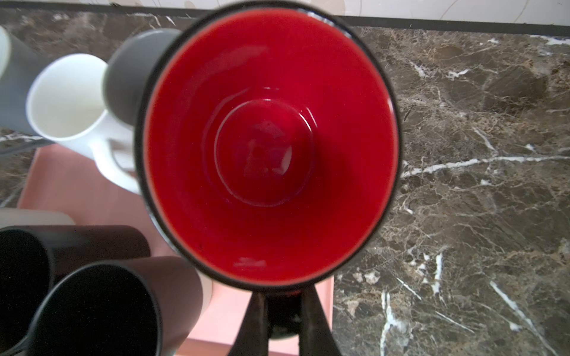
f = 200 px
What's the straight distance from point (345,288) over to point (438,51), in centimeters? 31.2cm
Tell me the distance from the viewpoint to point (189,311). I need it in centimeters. 15.9cm
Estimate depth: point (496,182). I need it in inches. 9.1in
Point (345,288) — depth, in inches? 8.6in
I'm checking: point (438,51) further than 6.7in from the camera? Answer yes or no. Yes
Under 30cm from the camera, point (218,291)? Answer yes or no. Yes
